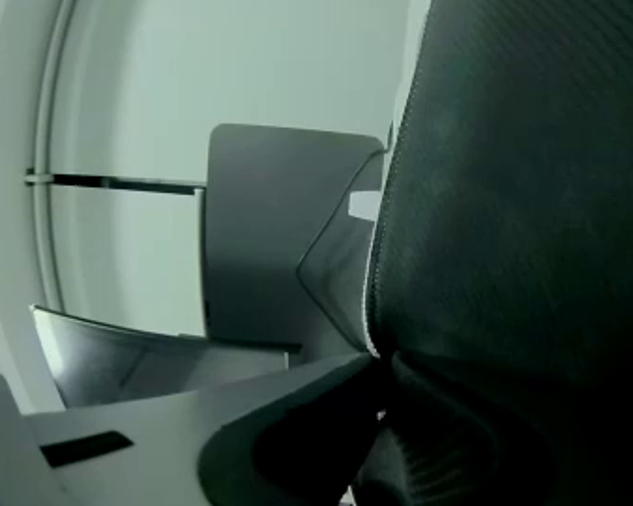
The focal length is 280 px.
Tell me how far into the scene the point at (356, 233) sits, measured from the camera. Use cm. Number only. 38.5
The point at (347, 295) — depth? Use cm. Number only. 41.1
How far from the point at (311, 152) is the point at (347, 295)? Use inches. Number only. 8.1
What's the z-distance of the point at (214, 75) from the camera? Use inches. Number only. 24.4
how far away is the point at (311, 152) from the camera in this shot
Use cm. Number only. 36.0
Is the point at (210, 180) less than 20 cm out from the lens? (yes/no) No.
